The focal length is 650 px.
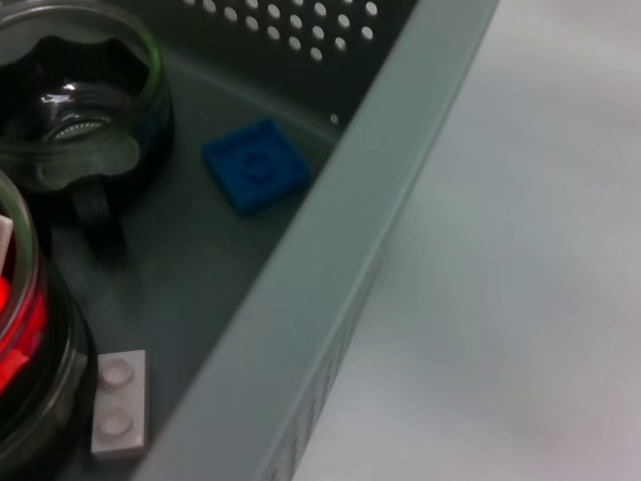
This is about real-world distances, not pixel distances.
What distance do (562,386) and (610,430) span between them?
0.020m

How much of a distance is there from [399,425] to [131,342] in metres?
0.096

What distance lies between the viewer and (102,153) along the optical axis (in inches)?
8.57

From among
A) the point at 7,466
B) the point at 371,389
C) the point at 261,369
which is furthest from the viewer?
the point at 371,389

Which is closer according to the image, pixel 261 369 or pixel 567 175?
pixel 261 369

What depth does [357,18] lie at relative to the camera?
0.233 meters

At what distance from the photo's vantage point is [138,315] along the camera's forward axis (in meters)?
0.231

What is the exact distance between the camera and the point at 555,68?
1.012 ft

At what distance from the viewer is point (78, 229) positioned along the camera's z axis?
0.244 metres

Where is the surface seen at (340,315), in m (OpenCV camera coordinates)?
(0.002, 0.008, 0.068)

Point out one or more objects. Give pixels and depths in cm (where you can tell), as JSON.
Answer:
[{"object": "glass cup", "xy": [77, 96]}, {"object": "white block", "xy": [119, 415], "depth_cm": 20.1}, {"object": "blue block", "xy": [256, 164], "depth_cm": 25.8}]

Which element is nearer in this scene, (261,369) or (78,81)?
(261,369)

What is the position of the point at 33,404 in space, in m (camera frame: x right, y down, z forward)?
(-0.073, 0.042, 0.167)

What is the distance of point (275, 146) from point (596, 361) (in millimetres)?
144

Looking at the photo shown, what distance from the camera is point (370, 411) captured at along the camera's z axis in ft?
0.721

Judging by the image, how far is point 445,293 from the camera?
244 millimetres

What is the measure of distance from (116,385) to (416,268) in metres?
0.115

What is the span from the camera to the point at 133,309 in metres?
0.232
